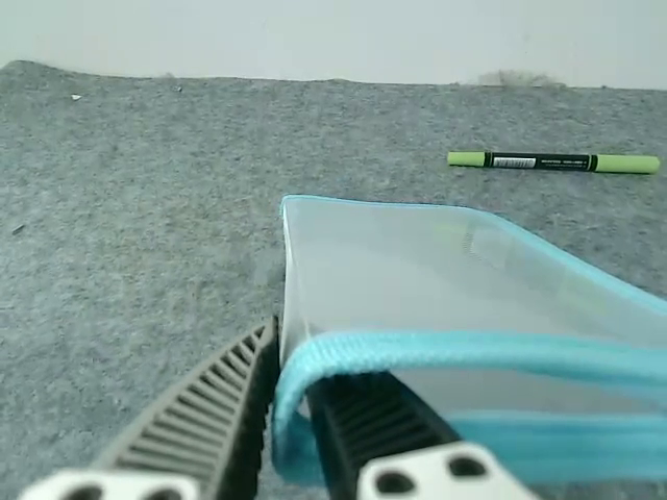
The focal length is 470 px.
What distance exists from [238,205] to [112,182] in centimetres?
10.2

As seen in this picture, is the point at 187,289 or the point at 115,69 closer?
the point at 187,289

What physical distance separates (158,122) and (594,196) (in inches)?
13.50

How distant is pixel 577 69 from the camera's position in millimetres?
399

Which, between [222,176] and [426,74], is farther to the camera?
[426,74]

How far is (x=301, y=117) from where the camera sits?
1.310 ft

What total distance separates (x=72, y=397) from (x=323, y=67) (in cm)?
33.6

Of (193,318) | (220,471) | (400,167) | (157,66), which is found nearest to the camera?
(220,471)

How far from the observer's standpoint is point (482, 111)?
0.391 m

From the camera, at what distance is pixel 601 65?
1.291ft

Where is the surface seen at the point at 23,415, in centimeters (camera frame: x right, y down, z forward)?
(-14.7, 7.8, 22.4)

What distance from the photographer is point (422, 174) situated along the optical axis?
33.9cm

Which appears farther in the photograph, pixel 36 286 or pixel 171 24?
pixel 171 24

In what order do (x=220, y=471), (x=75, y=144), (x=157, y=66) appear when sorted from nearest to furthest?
(x=220, y=471) → (x=75, y=144) → (x=157, y=66)

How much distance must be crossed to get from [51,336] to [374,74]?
13.03 inches

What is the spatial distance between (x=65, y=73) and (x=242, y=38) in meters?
0.196

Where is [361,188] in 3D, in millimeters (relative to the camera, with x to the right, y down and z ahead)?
(20, -45, 332)

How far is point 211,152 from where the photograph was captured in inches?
14.56

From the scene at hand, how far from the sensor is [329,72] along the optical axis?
435 millimetres

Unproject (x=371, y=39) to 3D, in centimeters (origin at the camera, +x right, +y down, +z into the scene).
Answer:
(3.4, -18.4, 40.9)

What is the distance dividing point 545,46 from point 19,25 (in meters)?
0.486

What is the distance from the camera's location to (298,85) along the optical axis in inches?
17.17

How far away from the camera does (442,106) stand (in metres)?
0.400
